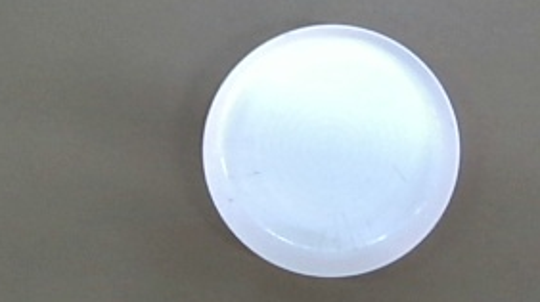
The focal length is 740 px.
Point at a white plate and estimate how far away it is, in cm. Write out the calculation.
Position in the image: (332, 129)
Opposite edges: (203, 151), (458, 151)
Size in pixels = 458 − 203 = 255 px
True size ≈ 18.5 cm
Depth = focal length × true size ÷ size in pixels = 740 × 18.5 ÷ 255 = 53.7 cm
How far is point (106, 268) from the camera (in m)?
0.566
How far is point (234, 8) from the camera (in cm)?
54.3
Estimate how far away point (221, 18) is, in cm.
54.4
